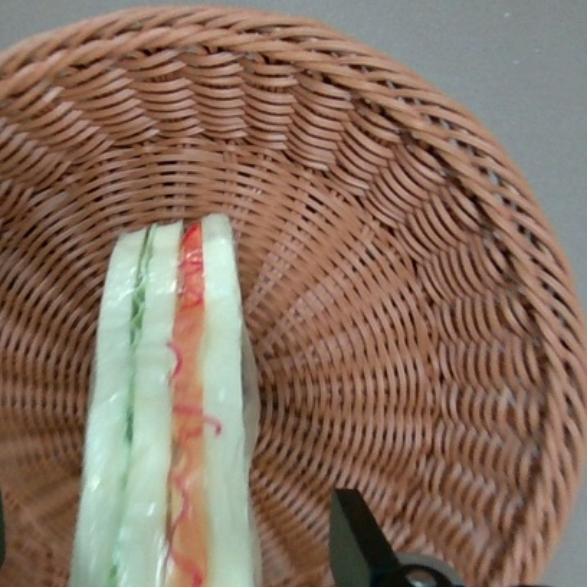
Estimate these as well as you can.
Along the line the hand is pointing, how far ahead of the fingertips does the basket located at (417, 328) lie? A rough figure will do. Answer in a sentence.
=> The fingertips would come level with the basket located at (417, 328) after a forward move of 8 centimeters.
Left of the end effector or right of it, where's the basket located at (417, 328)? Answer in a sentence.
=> To reach the basket located at (417, 328), the hand has to go right.
